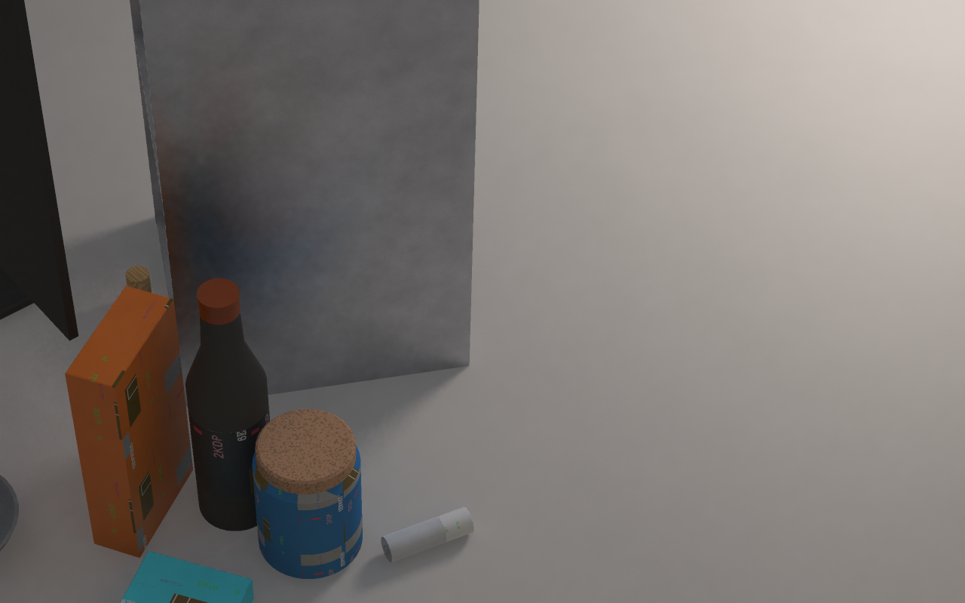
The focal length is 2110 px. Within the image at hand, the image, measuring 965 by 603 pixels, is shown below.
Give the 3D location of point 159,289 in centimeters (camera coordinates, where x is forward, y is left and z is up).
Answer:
(182.2, 27.9, 1.1)

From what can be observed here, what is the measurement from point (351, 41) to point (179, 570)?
41.7 centimetres

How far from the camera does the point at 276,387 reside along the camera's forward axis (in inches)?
68.24

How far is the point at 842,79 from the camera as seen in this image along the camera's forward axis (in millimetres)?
2047

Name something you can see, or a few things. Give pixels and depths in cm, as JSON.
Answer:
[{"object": "bottle", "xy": [225, 409], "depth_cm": 153.8}, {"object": "jar", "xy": [307, 494], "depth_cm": 153.2}]

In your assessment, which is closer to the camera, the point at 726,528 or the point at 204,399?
the point at 204,399

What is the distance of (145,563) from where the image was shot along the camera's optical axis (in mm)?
1581

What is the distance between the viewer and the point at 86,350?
1502 mm

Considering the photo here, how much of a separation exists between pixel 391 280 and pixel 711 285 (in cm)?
31.8

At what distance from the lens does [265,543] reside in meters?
1.592

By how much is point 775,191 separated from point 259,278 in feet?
1.752

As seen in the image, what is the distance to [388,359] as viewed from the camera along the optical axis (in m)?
1.739

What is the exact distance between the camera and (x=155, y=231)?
6.148 ft

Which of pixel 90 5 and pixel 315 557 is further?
pixel 90 5

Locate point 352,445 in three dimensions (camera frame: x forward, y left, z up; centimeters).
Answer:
(154.9, 9.6, -10.6)

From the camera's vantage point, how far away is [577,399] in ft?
5.717

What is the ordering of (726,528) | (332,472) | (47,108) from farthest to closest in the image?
(47,108), (726,528), (332,472)

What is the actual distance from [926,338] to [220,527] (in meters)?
0.622
